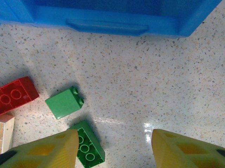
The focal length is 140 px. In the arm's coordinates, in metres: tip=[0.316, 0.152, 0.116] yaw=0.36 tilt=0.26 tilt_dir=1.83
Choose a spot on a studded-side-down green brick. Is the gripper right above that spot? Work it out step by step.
Studded-side-down green brick: pixel (88, 148)
Where the gripper would land: (112, 95)
Offset right in the image ~ -0.034 m
Offset up in the image ~ -0.074 m
Image right, in the arm's axes = (cos(yaw), sin(yaw)) = (cos(0.36), sin(0.36)) = (0.936, 0.352)
Image up, in the arm's axes = (-sin(yaw), cos(yaw)) = (-0.352, 0.936)
Move = offset right * image right + offset up * image up = -0.034 * (0.936, 0.352) + (-0.074) * (-0.352, 0.936) = (-0.006, -0.081) m
Target = tip + move = (0.316, 0.152) + (-0.006, -0.081) = (0.310, 0.071) m
Distance to move = sqrt((-0.006)**2 + (-0.081)**2) = 0.081 m
Lined up (within 0.02 m)? 0.081 >= 0.02, so no
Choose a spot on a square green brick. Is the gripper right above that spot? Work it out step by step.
Square green brick: pixel (65, 102)
Where the gripper would land: (112, 95)
Offset right in the image ~ -0.062 m
Offset up in the image ~ -0.006 m
Image right, in the arm's axes = (cos(yaw), sin(yaw)) = (cos(0.36), sin(0.36)) = (0.936, 0.352)
Image up, in the arm's axes = (-sin(yaw), cos(yaw)) = (-0.352, 0.936)
Move = offset right * image right + offset up * image up = -0.062 * (0.936, 0.352) + (-0.006) * (-0.352, 0.936) = (-0.056, -0.027) m
Target = tip + move = (0.316, 0.152) + (-0.056, -0.027) = (0.260, 0.125) m
Distance to move = sqrt((-0.056)**2 + (-0.027)**2) = 0.062 m
Lined up (within 0.02 m)? 0.062 >= 0.02, so no
